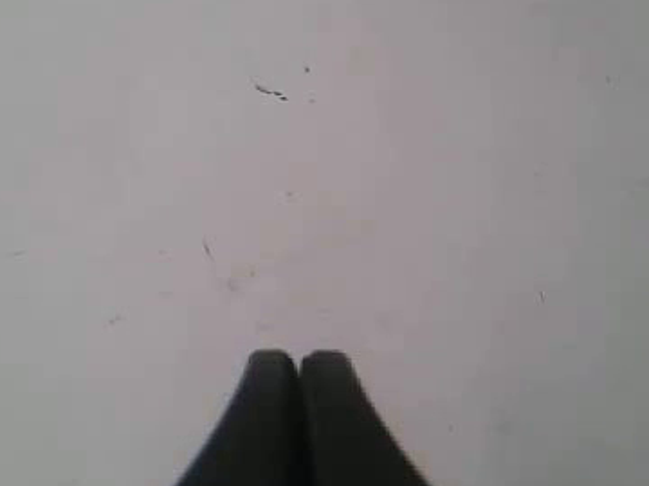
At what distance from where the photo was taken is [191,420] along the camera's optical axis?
23.5cm

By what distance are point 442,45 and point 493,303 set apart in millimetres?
109

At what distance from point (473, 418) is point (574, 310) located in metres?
0.042

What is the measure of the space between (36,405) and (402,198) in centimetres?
12.1

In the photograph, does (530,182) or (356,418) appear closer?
(356,418)

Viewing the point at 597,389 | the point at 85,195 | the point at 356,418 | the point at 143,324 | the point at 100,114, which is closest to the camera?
the point at 356,418

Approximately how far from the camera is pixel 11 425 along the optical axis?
0.786 feet

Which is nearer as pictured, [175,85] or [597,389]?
[597,389]

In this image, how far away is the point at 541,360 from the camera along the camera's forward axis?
235 millimetres

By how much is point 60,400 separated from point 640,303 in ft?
0.518

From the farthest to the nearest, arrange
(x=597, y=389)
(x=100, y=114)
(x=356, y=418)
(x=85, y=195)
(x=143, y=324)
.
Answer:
(x=100, y=114), (x=85, y=195), (x=143, y=324), (x=597, y=389), (x=356, y=418)

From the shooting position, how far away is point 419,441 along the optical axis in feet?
0.739

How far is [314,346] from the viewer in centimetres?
24.4

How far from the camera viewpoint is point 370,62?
311 millimetres

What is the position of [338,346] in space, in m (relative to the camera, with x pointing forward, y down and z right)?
(0.244, 0.028, 0.004)

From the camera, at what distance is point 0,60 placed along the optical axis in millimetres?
335

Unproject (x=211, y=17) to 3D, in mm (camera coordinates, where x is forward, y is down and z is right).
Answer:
(337, -88, -44)

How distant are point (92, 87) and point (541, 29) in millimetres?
163

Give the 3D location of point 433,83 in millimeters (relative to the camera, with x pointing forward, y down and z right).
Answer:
(302, -55, 37)

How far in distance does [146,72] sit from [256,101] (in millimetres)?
47

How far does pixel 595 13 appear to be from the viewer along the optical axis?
31.4 centimetres

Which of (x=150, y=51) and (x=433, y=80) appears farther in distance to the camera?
(x=150, y=51)

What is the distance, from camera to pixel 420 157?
281 mm
